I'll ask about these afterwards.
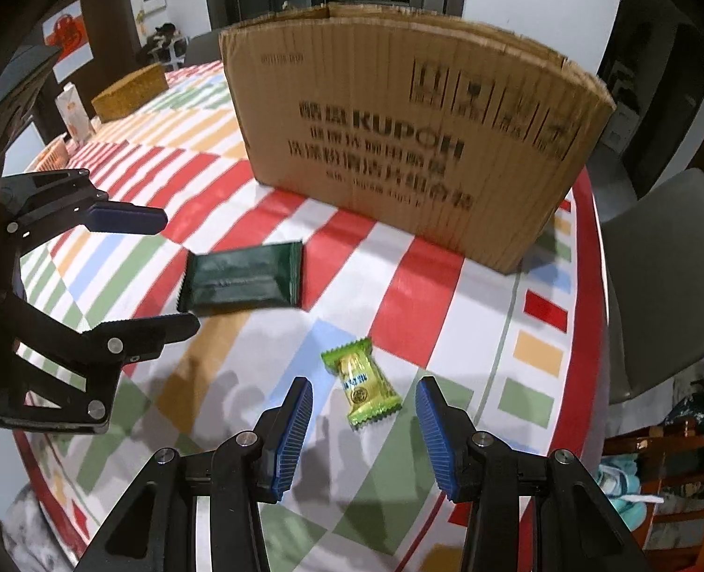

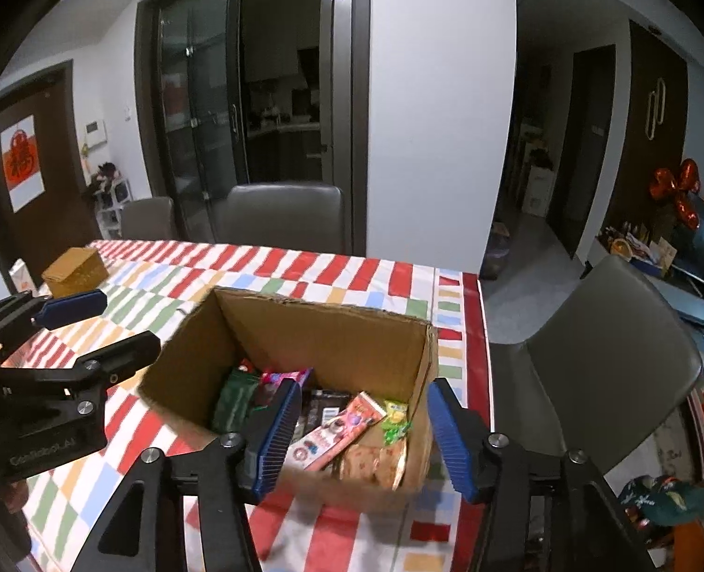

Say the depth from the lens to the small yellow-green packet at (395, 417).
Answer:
29.6 cm
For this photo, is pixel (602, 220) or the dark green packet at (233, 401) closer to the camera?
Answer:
the dark green packet at (233, 401)
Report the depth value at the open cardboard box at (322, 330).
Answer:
27.2 cm
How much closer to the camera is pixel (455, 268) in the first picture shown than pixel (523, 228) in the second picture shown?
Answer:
227.1 cm
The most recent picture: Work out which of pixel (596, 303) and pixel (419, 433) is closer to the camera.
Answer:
pixel (419, 433)
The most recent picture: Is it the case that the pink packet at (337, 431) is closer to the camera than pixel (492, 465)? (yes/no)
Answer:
no
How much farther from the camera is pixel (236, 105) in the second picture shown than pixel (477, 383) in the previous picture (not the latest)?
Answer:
108.1 cm
